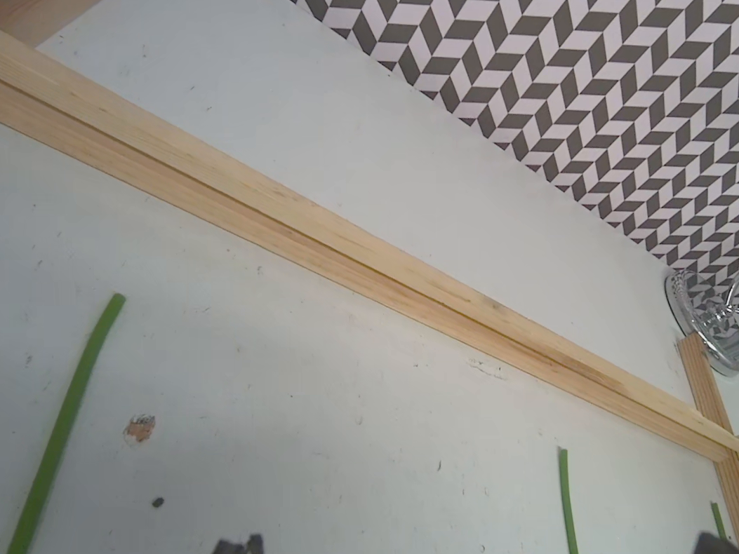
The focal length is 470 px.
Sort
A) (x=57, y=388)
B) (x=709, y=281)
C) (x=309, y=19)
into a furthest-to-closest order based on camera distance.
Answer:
1. (x=709, y=281)
2. (x=309, y=19)
3. (x=57, y=388)

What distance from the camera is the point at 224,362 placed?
245mm

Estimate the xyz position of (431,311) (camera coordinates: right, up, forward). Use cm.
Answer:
(4.4, -2.2, 30.5)

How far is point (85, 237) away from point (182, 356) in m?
0.069

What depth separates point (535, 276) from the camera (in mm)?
429

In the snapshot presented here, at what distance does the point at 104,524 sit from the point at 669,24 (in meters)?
0.549

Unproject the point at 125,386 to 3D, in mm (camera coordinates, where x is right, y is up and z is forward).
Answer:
(-99, -44, 220)

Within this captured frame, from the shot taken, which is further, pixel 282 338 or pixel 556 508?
pixel 556 508

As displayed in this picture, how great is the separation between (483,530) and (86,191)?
10.45 inches

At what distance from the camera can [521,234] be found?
0.454 metres

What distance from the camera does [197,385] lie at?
0.766 feet

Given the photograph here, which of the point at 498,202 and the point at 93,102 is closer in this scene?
the point at 93,102

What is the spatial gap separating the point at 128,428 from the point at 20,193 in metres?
0.113

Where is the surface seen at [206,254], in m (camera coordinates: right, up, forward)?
(-0.083, 0.010, 0.271)

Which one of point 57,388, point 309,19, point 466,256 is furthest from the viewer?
point 309,19

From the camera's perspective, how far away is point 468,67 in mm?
475

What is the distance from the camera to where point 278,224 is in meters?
0.277

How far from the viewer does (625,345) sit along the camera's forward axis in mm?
450

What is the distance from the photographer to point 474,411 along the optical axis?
30.4 centimetres

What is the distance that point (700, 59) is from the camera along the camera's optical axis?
434 millimetres

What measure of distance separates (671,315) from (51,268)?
608mm

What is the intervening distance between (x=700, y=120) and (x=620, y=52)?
132mm
